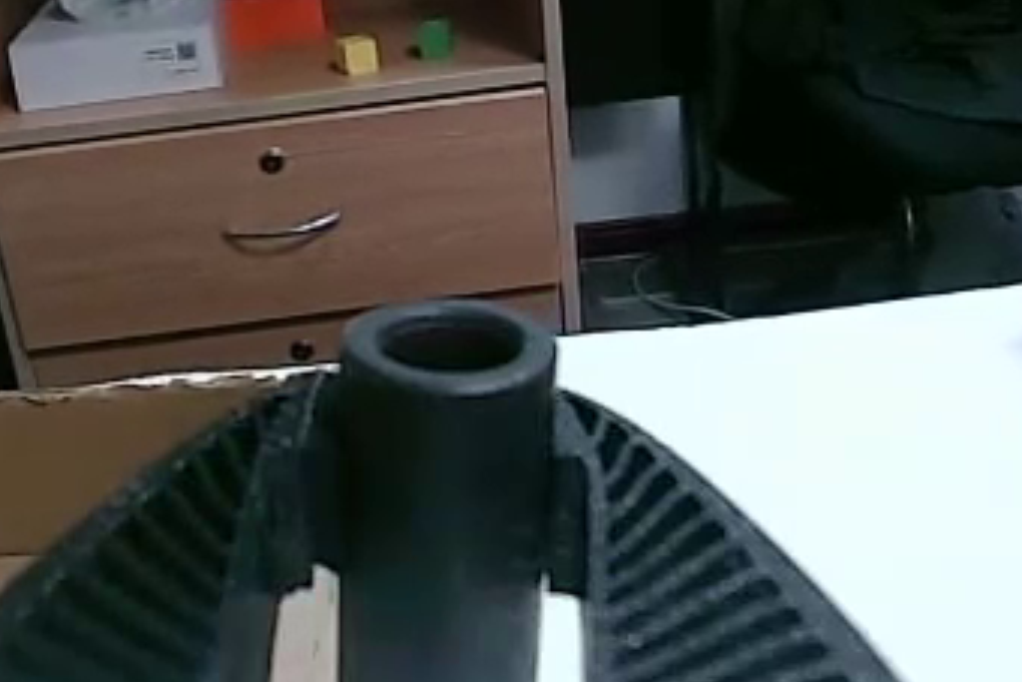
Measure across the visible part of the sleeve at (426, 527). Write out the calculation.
Actual size: about 2.2 cm
Opposite edges: (314, 527), (551, 527)
Size in the image = 551 - 314 = 237 px
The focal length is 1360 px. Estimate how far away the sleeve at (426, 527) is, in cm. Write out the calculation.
Distance from the camera = focal length * actual size / size in the image = 1360 * 2.2 / 237 = 12.6 cm
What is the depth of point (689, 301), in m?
1.533
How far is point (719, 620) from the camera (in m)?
0.098
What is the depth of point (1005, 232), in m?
1.470
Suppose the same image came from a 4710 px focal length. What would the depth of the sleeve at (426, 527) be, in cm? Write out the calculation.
Distance from the camera = focal length * actual size / size in the image = 4710 * 2.2 / 237 = 43.7 cm
